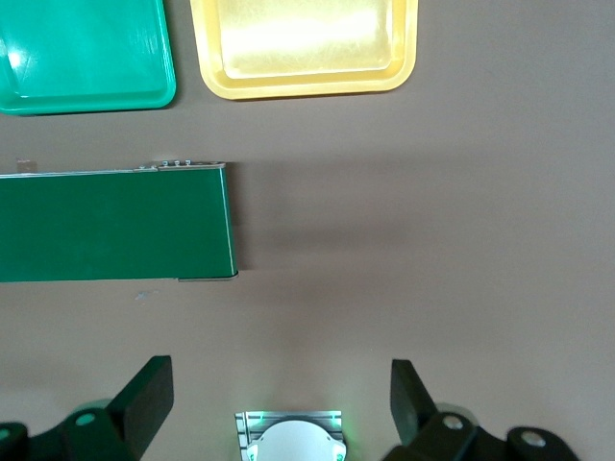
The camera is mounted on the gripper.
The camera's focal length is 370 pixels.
### Left or right of the claw is the yellow tray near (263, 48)?
a. left
b. right
a

